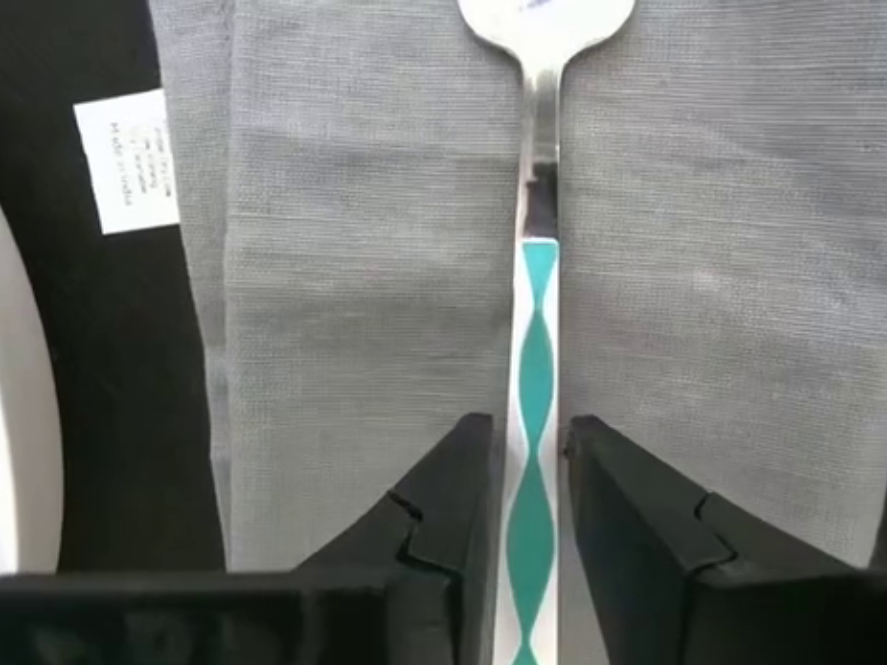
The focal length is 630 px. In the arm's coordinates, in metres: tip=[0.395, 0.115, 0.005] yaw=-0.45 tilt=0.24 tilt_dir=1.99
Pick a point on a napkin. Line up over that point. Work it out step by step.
Napkin: at (353, 288)
Where the gripper would land: (544, 452)
Gap right in the image ≈ -0.035 m
Gap up in the image ≈ 0.028 m
Image right, in the arm's axes = (cos(yaw), sin(yaw)) = (cos(-0.45), sin(-0.45)) = (0.900, -0.435)
Image up, in the arm's axes = (-sin(yaw), cos(yaw)) = (0.435, 0.900)
Move = gap right × image right + gap up × image up = -0.035 × (0.900, -0.435) + 0.028 × (0.435, 0.900) = (-0.019, 0.040) m
Target = tip + move = (0.395, 0.115) + (-0.019, 0.040) = (0.376, 0.155) m
Length of the move = √((-0.019)² + 0.040²) = 0.044 m
Lined up before moving (within 0.02 m)? 0.044 ≥ 0.02, so no
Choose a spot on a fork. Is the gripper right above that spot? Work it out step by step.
Fork: at (535, 288)
Where the gripper would land: (544, 452)
Gap right in the image ≈ -0.003 m
Gap up in the image ≈ 0.029 m
Image right, in the arm's axes = (cos(yaw), sin(yaw)) = (cos(-0.45), sin(-0.45)) = (0.900, -0.435)
Image up, in the arm's axes = (-sin(yaw), cos(yaw)) = (0.435, 0.900)
Move = gap right × image right + gap up × image up = -0.003 × (0.900, -0.435) + 0.029 × (0.435, 0.900) = (0.010, 0.027) m
Target = tip + move = (0.395, 0.115) + (0.010, 0.027) = (0.405, 0.142) m
Length of the move = √(0.010² + 0.027²) = 0.029 m
Lined up (within 0.02 m)? 0.029 ≥ 0.02, so no
